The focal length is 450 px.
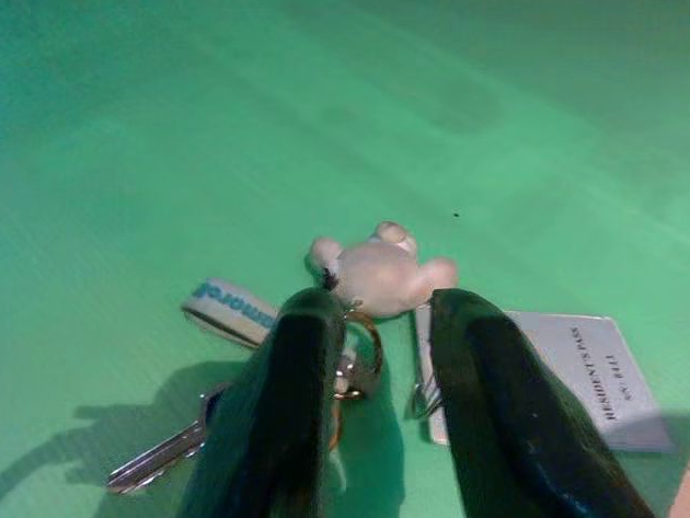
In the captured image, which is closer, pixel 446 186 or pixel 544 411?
pixel 544 411

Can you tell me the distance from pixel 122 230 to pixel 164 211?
0.059ft

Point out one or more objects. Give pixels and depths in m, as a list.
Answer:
- short strap (228,308): 0.151 m
- keys (194,440): 0.128 m
- pale figure charm (380,271): 0.145 m

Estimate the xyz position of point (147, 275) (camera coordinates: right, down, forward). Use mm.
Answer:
(-74, 6, 165)

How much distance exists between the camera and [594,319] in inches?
6.44

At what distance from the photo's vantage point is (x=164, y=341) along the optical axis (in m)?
0.149

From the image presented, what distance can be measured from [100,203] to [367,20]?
8.75 inches

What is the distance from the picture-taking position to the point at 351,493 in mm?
121

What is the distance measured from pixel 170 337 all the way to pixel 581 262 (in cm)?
16.3

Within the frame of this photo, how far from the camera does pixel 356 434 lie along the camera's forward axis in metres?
0.131

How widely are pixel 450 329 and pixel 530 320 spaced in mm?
86

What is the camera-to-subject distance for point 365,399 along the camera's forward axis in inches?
5.43

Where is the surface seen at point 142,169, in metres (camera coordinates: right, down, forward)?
(-0.092, -0.041, 0.202)

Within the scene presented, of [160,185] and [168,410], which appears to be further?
[160,185]

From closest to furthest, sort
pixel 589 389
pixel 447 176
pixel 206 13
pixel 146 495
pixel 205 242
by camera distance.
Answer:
pixel 146 495 < pixel 589 389 < pixel 205 242 < pixel 447 176 < pixel 206 13

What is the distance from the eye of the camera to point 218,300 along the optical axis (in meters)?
0.152

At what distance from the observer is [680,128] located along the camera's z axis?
0.250 m

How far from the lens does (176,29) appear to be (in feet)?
0.935
